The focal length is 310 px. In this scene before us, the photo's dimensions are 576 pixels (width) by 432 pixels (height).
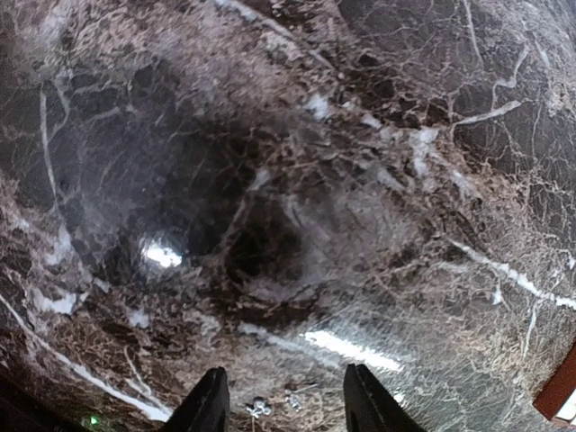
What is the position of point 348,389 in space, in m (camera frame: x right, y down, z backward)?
(0.023, 0.057, -0.090)

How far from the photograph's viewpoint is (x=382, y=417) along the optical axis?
60 millimetres

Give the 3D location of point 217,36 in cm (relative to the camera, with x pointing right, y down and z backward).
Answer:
(-2.2, -6.3, -9.4)

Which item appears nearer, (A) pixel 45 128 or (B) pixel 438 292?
(A) pixel 45 128

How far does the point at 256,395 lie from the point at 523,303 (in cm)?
14.6

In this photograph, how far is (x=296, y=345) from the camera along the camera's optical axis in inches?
4.59

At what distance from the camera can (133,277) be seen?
10.6 centimetres

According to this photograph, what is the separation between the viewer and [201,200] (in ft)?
0.340

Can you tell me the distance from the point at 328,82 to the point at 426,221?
0.065m

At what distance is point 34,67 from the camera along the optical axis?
3.45 inches

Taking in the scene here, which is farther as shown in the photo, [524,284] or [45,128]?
[524,284]

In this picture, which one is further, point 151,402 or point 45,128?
point 151,402

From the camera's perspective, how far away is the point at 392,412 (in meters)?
0.061

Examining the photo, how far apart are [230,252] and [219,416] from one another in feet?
0.183

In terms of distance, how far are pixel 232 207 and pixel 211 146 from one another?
0.073ft

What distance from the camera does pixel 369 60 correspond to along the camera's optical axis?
0.100 meters

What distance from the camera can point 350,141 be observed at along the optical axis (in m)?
0.105
